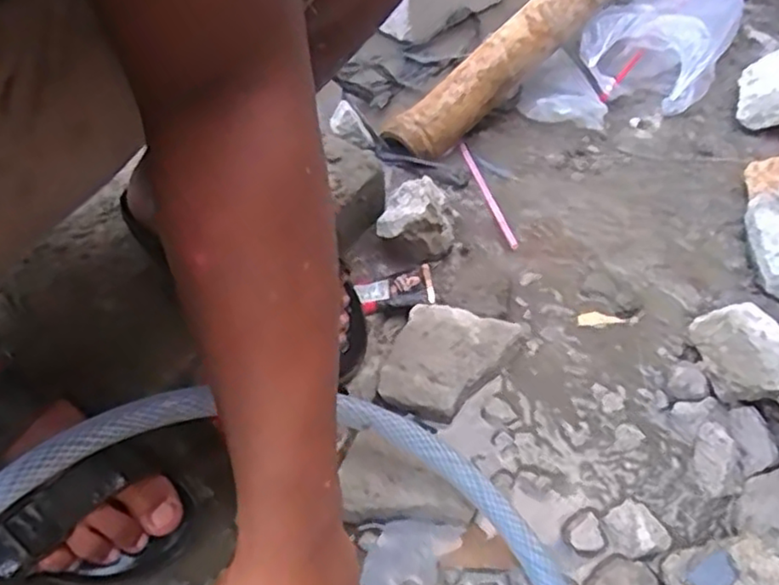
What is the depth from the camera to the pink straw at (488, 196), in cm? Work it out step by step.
Edges: (459, 144), (516, 249)
True size across the line of sight ≈ 12.6 cm
Size in pixels = √((516 - 459)² + (249 - 144)²) = 119 px
Focal length ≈ 670 px
Depth = focal length · true size / size in pixels = 670 · 12.6 / 119 = 70.9 cm
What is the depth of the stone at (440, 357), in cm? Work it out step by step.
Edges: (397, 335), (498, 373)
True size across the line of sight ≈ 8.8 cm
Size in pixels = √((498 - 397)² + (373 - 335)²) = 108 px
Depth = focal length · true size / size in pixels = 670 · 8.8 / 108 = 54.6 cm
